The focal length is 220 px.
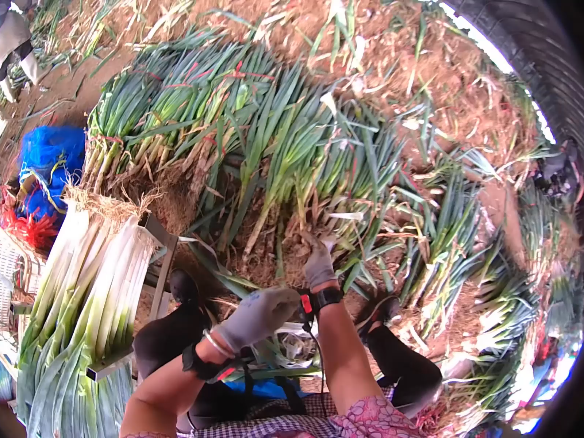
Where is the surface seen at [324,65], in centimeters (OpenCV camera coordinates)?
(22.5, -91.1, 110.4)

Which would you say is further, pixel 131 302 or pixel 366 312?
pixel 366 312

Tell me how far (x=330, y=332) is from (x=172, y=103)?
0.90 metres

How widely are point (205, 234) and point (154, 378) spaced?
0.54 m

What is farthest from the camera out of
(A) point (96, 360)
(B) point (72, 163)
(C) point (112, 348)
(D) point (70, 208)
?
(B) point (72, 163)

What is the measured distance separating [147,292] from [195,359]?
0.54 meters

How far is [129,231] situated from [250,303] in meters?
0.28

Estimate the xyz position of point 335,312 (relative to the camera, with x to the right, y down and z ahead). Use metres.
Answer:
(0.087, 0.179, 0.398)

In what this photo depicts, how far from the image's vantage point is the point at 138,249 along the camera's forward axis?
16.16 inches

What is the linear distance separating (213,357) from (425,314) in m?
0.88

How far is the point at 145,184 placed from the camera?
636 mm

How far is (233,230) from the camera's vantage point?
0.72 metres

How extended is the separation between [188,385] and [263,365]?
1.523ft

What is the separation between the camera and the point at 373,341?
1.946ft

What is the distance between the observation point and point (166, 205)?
2.145ft

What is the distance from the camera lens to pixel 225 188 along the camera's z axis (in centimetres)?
76.3

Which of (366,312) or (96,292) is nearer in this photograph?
(96,292)

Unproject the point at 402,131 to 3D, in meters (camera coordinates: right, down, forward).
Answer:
(0.631, -0.476, 1.078)

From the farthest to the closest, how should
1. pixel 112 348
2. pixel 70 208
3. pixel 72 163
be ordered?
pixel 72 163
pixel 70 208
pixel 112 348

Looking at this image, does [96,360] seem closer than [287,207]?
Yes

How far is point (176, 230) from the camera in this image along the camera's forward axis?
0.65 metres

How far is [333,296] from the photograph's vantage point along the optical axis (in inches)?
16.20

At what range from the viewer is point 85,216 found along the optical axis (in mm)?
359
